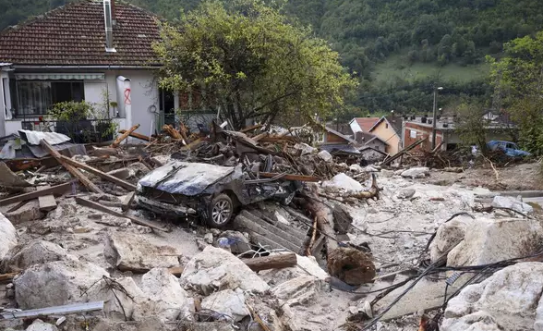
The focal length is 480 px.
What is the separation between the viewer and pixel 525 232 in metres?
6.43

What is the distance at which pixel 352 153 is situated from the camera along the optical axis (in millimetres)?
28176

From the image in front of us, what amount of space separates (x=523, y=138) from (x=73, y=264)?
27.8 meters

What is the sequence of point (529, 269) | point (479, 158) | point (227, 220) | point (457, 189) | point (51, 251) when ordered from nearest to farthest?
point (529, 269) < point (51, 251) < point (227, 220) < point (457, 189) < point (479, 158)

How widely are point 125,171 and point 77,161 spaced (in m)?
1.49

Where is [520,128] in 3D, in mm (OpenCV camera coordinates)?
(14762, -2164, 28117)

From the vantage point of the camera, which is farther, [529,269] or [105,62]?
[105,62]

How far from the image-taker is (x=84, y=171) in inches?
508

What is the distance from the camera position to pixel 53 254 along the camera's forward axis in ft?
19.5

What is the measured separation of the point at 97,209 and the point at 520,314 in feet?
28.2

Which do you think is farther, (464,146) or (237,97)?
(464,146)

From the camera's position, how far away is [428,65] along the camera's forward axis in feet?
209

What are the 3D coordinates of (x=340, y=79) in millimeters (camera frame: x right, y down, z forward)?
(2742, -3403, 19015)

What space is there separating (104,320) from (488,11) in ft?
220

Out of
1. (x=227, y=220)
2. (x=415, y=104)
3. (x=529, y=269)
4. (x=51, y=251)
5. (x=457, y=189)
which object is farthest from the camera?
(x=415, y=104)

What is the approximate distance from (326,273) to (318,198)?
173 inches

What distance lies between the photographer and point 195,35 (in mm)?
17915

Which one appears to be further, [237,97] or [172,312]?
[237,97]

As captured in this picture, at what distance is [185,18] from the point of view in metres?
18.6

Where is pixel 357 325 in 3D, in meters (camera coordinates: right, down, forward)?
(1.10, 2.03, 6.07)

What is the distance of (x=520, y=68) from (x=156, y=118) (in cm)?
3130

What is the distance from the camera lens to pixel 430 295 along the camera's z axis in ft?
20.3

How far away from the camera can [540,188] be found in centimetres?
1670
